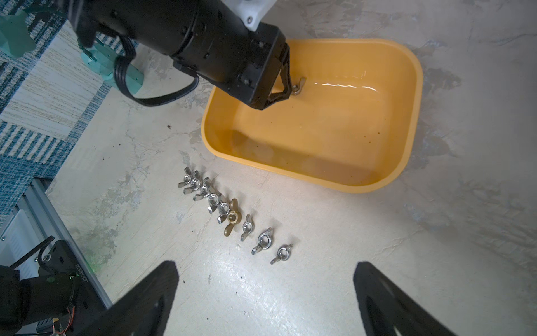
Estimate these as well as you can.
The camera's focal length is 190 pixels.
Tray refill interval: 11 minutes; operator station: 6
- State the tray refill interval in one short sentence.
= The tray refill interval is 11 minutes.
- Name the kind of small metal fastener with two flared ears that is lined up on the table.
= Wing nuts
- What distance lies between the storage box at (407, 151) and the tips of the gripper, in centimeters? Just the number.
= 16.8
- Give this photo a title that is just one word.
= Sorting
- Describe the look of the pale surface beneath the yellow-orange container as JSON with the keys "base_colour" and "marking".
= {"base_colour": "light grey", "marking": "mottled darker patches"}
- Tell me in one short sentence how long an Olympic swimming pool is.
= An Olympic swimming pool is 50 metres long.
